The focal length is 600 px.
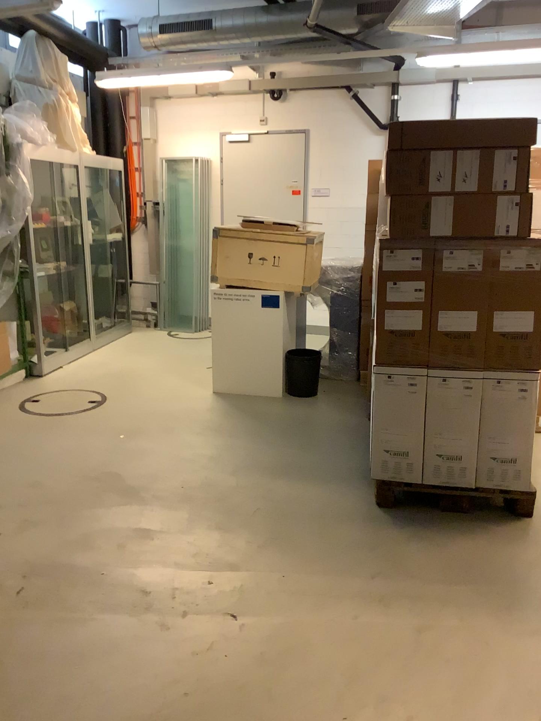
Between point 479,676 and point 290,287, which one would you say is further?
point 290,287

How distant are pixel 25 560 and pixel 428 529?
186 cm

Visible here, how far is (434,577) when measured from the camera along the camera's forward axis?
2533 mm

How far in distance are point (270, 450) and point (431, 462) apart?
1.12 meters

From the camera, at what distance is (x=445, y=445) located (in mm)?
3021

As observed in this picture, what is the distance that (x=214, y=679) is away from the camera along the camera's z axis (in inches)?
79.0

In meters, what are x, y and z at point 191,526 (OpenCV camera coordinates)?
(-0.38, 0.85, 2.93)

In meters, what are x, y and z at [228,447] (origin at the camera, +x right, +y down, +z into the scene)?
(-0.27, 0.61, 3.87)

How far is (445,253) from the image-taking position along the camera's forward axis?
283 centimetres

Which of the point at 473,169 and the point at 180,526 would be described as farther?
the point at 180,526

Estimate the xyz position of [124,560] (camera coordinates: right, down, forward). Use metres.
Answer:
(-0.64, 0.92, 2.65)

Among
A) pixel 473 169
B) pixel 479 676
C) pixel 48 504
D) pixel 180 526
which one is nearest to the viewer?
pixel 479 676

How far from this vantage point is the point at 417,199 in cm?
280

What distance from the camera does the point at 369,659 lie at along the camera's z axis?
2098 millimetres

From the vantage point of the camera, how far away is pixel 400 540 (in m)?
2.81

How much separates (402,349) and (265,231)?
217cm

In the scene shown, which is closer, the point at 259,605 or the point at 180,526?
the point at 259,605

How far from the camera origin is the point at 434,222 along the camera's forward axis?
282 cm

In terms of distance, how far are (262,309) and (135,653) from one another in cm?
307

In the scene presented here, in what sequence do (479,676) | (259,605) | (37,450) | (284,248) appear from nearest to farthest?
(479,676) → (259,605) → (37,450) → (284,248)

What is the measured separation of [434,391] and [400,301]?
47cm

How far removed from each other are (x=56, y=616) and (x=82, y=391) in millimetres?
2802

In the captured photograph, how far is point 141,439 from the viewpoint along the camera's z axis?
13.1ft
